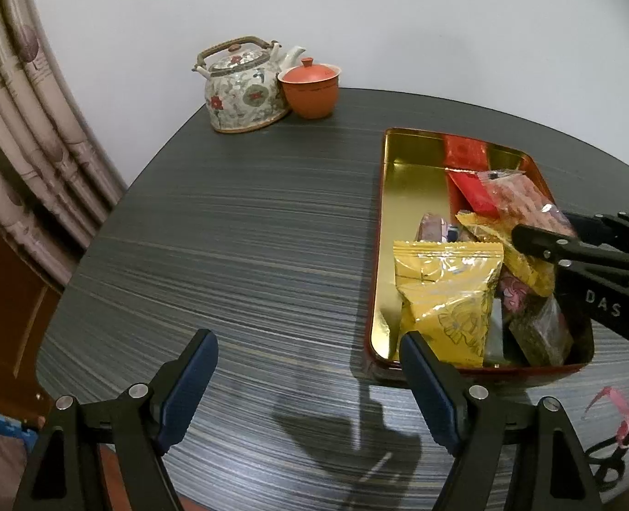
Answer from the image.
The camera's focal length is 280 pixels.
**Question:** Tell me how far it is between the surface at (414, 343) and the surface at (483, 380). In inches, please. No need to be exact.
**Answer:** Best guess: 4 in.

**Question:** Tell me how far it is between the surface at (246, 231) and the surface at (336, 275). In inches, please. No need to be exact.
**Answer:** Best guess: 4 in.

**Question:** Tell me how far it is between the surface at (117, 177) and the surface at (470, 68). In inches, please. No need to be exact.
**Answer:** Best guess: 40 in.

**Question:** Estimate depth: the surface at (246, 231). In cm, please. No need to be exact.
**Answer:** Depth: 26 cm.

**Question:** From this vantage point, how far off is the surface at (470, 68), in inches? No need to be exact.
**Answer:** Maybe 14 in.

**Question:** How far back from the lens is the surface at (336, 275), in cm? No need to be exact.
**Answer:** It's about 23 cm away.

